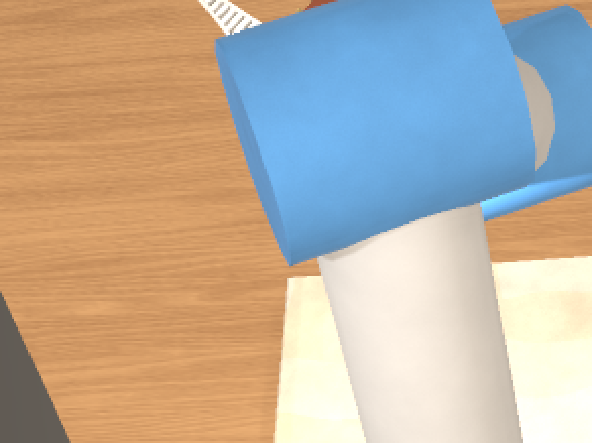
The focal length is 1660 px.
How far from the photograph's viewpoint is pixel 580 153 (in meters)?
0.932

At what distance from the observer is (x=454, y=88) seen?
70.2cm

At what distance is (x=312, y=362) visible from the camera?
1.319 meters

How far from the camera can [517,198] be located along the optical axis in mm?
943

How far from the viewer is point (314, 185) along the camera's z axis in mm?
702

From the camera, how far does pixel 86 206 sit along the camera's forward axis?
258.2 centimetres

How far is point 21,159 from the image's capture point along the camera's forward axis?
268.3 cm

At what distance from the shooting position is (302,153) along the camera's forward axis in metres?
0.697
